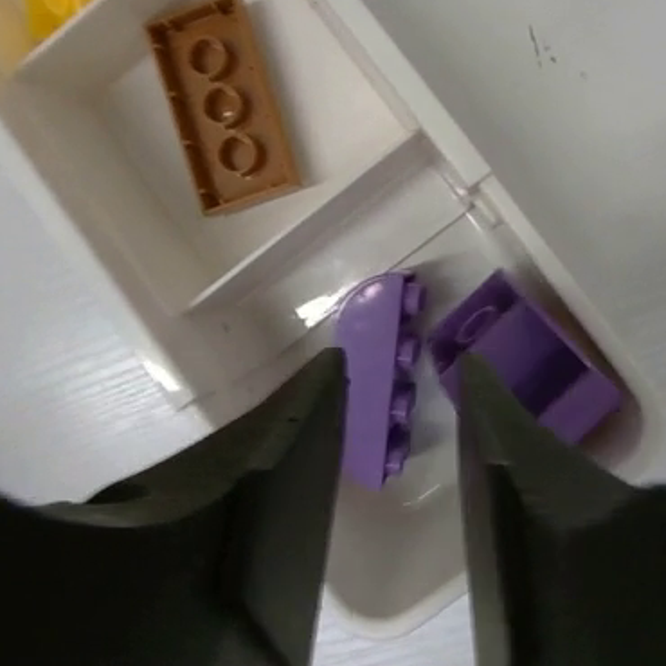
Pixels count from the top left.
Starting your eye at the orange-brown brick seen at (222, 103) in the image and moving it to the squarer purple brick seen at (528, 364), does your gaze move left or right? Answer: right
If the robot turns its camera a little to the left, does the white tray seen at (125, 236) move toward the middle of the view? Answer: yes
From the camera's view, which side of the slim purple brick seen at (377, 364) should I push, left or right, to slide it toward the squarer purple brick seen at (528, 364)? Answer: left
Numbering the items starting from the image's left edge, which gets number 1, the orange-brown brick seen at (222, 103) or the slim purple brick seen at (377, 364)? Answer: the orange-brown brick
